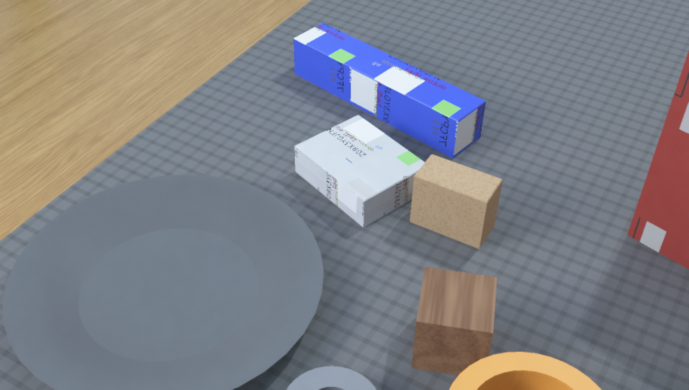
**Give me the depth of the spot at pixel (x=180, y=304).
Options: 61.3 centimetres | 156.2 centimetres | 97.8 centimetres | 38.4 centimetres**
61.3 centimetres

**Give me the depth of the spot at pixel (x=218, y=340).
Options: 13.5 centimetres | 28.1 centimetres | 58.8 centimetres | 122.8 centimetres**
58.8 centimetres

**Give me the depth of the box seen at (x=390, y=89).
Options: 50.4 centimetres | 76.1 centimetres | 22.1 centimetres | 33.4 centimetres**
76.1 centimetres

**Give me the depth of the plate seen at (x=163, y=288).
Options: 41.8 centimetres | 28.0 centimetres | 62.4 centimetres | 18.8 centimetres**
62.4 centimetres

**Give me the depth of the spot at pixel (x=51, y=332).
Options: 141.6 centimetres | 58.2 centimetres | 220.9 centimetres | 90.8 centimetres**
58.2 centimetres

**Give me the depth of the spot at pixel (x=357, y=90).
Options: 79.4 centimetres | 159.0 centimetres | 39.6 centimetres | 19.8 centimetres**
79.4 centimetres

